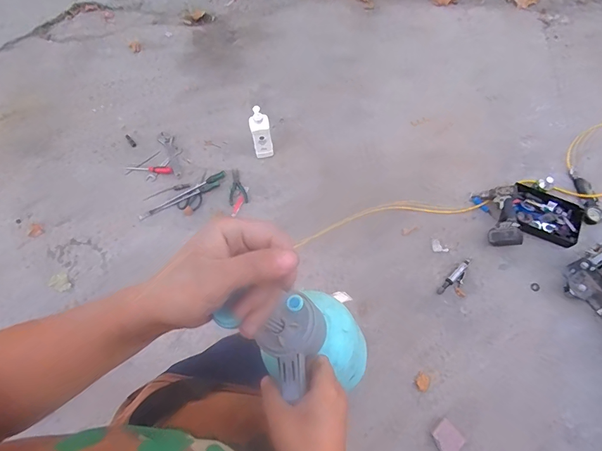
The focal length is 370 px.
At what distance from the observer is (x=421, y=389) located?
4.497 ft

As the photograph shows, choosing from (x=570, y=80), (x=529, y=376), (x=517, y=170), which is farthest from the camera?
(x=570, y=80)

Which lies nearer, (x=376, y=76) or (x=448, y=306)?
(x=448, y=306)

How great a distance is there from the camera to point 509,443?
4.270 ft

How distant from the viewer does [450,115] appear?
1.785m

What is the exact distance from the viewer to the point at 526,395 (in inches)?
54.03

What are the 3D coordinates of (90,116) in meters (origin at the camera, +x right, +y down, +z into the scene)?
(-1.066, -0.550, 1.893)

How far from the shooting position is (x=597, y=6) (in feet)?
6.336

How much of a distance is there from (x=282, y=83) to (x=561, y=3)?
5.004 ft

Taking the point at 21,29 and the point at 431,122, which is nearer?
the point at 431,122

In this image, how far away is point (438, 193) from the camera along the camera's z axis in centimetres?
167.1

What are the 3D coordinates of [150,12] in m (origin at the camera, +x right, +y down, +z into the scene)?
(-0.842, -1.193, 2.094)

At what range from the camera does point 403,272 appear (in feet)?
5.117

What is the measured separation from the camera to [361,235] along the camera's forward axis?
1613mm

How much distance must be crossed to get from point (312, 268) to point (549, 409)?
3.290 feet

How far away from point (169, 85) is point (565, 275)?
2.047 meters

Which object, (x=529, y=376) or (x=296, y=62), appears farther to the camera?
(x=296, y=62)

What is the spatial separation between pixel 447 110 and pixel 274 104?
0.846m

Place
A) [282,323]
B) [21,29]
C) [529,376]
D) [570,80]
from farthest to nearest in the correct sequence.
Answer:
[21,29]
[570,80]
[529,376]
[282,323]

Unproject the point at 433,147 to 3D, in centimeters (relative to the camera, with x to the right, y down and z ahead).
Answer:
(61.4, -35.9, 173.0)

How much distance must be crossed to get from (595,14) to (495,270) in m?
1.506

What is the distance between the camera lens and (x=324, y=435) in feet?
1.071

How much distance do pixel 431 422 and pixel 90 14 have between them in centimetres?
265.4
